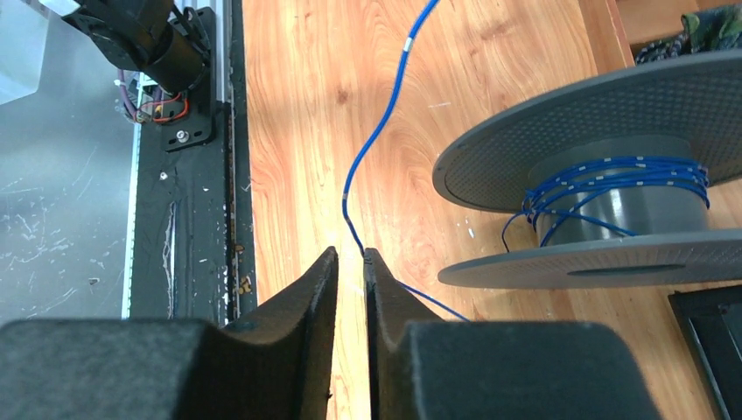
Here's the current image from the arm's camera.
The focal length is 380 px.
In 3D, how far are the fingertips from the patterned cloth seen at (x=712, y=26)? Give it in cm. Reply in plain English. Distance from the fingertips to the patterned cloth seen at (x=712, y=26): 30.9 centimetres.
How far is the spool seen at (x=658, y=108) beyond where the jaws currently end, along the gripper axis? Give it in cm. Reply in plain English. Projected onto the approach axis, the distance from the fingertips to the spool seen at (x=658, y=108) comes to 5.4 centimetres.
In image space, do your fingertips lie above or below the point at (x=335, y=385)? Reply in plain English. In the photo, the fingertips are above the point at (x=335, y=385).
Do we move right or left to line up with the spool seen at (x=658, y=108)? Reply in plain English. With the gripper as reference, the spool seen at (x=658, y=108) sits to the right.
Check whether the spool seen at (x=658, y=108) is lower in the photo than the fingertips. No.
